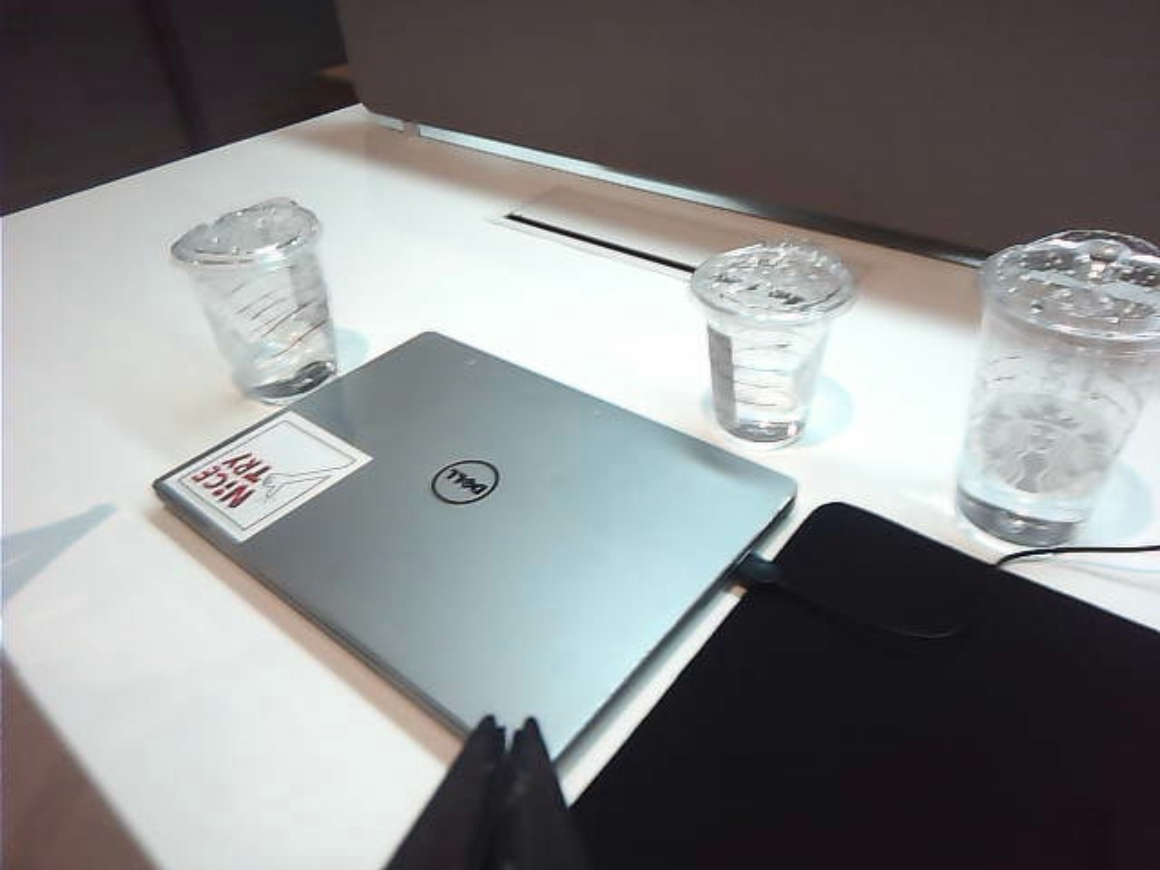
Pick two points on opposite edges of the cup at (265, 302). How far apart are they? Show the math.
True size ≈ 8.1 cm
Edge pixels: (212, 328), (322, 275)
Size in pixels = √((322 − 212)² + (328 − 275)²) = 122 px
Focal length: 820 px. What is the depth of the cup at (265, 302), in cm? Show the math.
Depth = focal length × true size ÷ size in pixels = 820 × 8.1 ÷ 122 = 54.4 cm
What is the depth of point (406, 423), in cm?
54.2
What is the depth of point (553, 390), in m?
0.562
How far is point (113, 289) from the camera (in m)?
0.784
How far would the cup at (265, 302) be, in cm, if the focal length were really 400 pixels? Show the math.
Depth = focal length × true size ÷ size in pixels = 400 × 8.1 ÷ 122 = 26.6 cm
